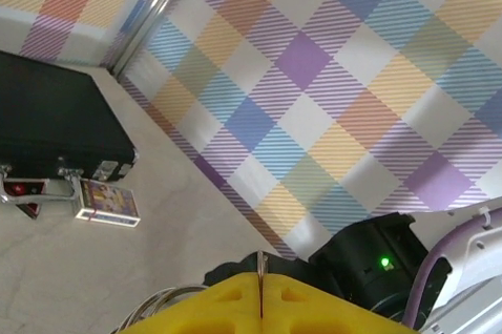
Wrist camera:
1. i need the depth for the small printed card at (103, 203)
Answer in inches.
The small printed card at (103, 203) sits about 22.0 in away.
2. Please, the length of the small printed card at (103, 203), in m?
Best guess, 0.083 m.
